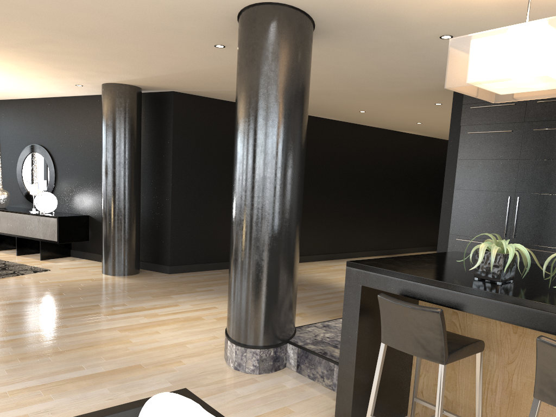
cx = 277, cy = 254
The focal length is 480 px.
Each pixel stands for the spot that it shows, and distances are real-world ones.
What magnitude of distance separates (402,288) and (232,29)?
2.75 metres

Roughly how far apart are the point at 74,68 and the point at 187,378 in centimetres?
432

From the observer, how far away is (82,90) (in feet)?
24.3

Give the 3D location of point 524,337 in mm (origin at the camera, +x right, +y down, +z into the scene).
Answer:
(1332, 451, 2587)

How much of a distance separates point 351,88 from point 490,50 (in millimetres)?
3969

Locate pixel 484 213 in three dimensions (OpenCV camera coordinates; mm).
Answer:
(2292, -453, 5331)

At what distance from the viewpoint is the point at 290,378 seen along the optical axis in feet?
12.2

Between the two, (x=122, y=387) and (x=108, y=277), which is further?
(x=108, y=277)

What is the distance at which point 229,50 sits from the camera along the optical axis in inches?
183

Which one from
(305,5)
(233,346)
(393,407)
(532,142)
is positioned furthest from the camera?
(532,142)

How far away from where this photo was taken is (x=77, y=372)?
3610 mm

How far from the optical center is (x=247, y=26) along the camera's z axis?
3480mm

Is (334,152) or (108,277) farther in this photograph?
(334,152)

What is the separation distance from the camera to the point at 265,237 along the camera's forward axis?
3609mm

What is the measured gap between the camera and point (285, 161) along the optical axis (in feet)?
11.7

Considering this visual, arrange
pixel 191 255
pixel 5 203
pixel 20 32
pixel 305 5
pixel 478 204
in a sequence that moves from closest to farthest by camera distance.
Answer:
pixel 305 5 < pixel 20 32 < pixel 478 204 < pixel 191 255 < pixel 5 203

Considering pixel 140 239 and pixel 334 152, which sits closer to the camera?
pixel 140 239

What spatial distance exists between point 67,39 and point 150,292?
3031 mm

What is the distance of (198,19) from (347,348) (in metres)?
2.81

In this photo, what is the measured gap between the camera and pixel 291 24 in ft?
11.2

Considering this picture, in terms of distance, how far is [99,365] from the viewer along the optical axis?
148 inches

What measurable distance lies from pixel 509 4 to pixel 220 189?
528 cm

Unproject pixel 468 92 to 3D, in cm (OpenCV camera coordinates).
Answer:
(108, -92, 271)
